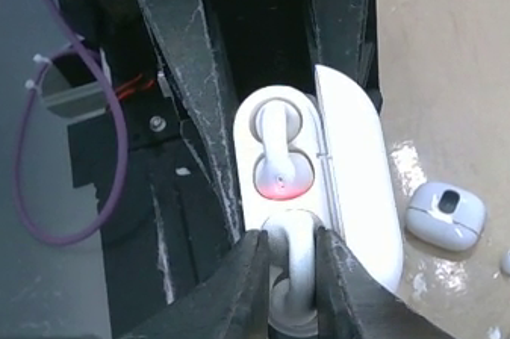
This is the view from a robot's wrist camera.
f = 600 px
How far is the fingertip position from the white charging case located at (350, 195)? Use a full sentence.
Measured at the fingertips, my distance to the white charging case located at (350, 195) is 2.0 centimetres.
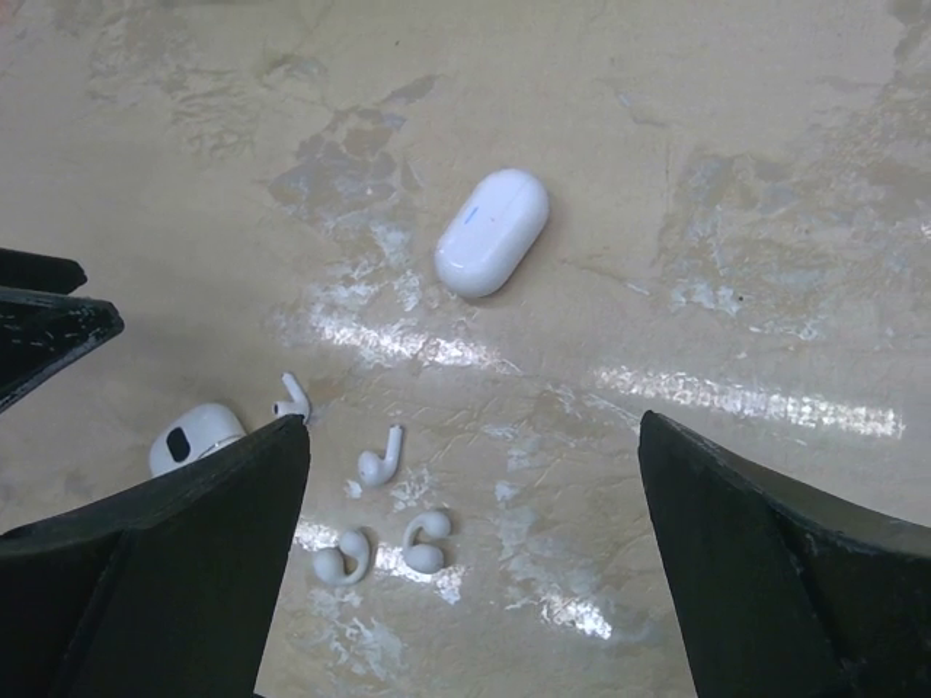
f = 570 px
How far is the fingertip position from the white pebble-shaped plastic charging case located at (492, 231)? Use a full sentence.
Measured at the fingertips, my distance to the white pebble-shaped plastic charging case located at (492, 231) is 13.8 centimetres.
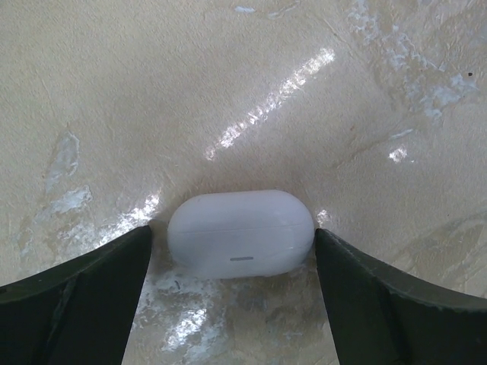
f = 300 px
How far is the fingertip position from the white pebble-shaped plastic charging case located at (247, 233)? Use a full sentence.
Measured at the fingertips, my distance to the white pebble-shaped plastic charging case located at (247, 233) is 2.2 centimetres.
